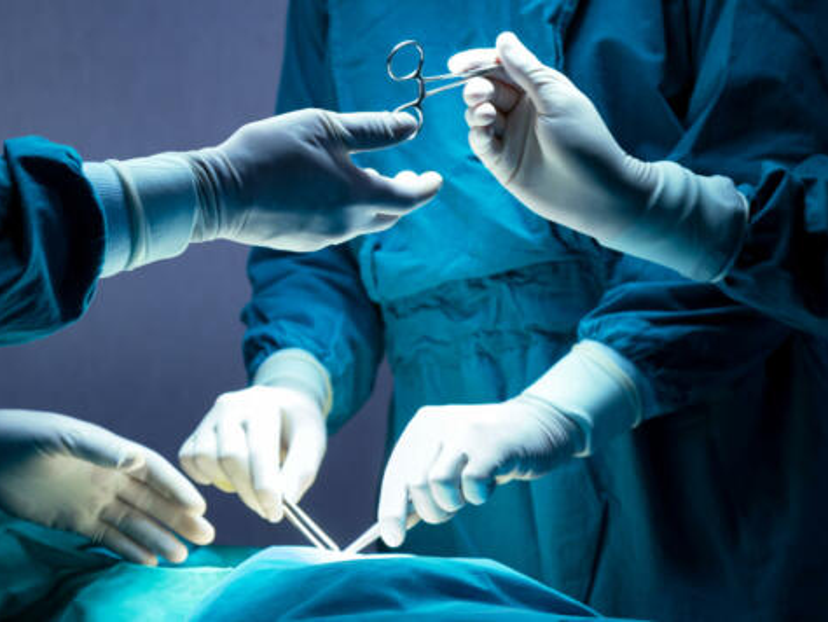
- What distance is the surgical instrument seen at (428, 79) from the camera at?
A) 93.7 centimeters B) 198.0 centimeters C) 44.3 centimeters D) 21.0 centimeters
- A
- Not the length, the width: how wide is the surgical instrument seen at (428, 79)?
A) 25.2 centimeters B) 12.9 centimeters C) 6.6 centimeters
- C
